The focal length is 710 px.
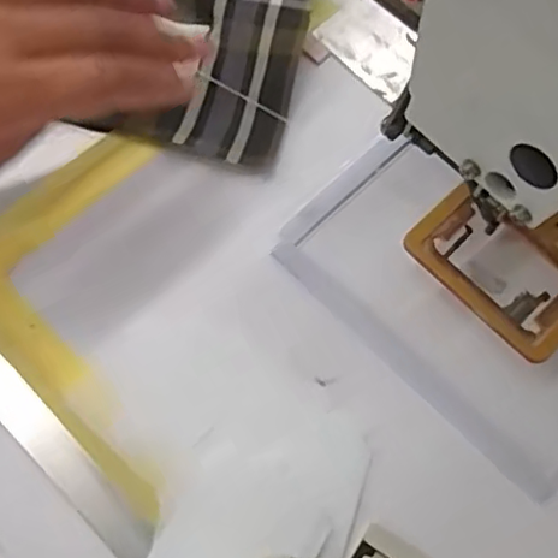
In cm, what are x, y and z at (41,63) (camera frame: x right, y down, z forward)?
(-8.1, -7.3, 24.7)

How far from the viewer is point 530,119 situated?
0.730 feet

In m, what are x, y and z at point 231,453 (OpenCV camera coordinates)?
(-0.020, 0.074, 0.298)

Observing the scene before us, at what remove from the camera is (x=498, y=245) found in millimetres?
343

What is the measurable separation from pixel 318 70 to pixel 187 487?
0.721 ft

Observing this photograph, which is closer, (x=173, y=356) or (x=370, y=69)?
(x=173, y=356)

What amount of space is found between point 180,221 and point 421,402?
13.8cm

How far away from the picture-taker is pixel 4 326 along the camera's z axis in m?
0.32

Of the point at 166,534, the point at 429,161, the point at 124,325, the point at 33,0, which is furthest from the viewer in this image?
the point at 429,161

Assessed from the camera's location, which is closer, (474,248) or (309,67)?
(474,248)

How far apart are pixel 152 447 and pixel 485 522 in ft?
0.47

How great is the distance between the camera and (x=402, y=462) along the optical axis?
303 millimetres

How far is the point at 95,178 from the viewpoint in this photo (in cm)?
34.6

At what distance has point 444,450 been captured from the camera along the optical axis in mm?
307

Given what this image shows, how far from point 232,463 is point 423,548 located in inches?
3.41

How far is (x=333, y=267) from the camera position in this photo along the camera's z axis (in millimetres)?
335

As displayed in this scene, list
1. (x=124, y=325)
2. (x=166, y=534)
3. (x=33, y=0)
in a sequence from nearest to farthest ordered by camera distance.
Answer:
(x=33, y=0) < (x=166, y=534) < (x=124, y=325)

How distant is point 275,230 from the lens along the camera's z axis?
1.108 feet

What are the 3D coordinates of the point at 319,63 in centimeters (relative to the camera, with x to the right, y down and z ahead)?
(2.1, -11.1, 37.7)

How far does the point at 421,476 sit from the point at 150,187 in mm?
182

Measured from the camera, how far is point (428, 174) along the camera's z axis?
0.35 metres

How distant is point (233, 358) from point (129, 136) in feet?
0.41
